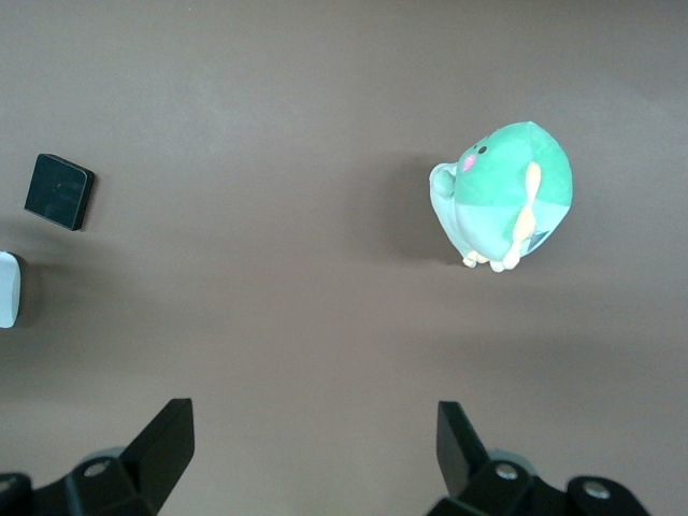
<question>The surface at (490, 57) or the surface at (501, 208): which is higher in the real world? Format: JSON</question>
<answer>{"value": "surface at (501, 208)"}</answer>
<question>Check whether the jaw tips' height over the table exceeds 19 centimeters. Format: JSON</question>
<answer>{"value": true}</answer>
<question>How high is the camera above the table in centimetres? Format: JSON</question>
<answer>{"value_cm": 54}</answer>
